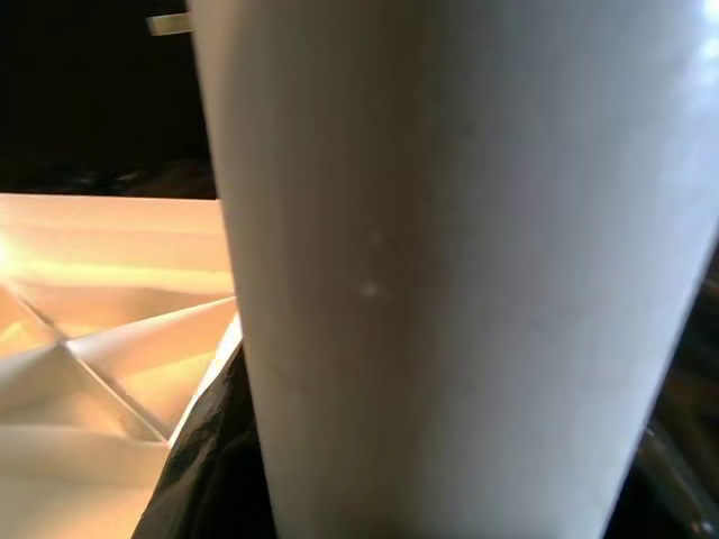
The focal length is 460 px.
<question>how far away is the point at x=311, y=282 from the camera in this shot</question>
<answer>The point at x=311, y=282 sits about 5.2 centimeters away.</answer>
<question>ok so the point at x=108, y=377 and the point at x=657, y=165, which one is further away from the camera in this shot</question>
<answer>The point at x=108, y=377 is more distant.</answer>
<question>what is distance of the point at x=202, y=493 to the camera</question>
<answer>Approximately 5.6 centimeters.</answer>
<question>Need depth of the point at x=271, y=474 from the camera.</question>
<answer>Estimated at 6.0 centimeters.</answer>
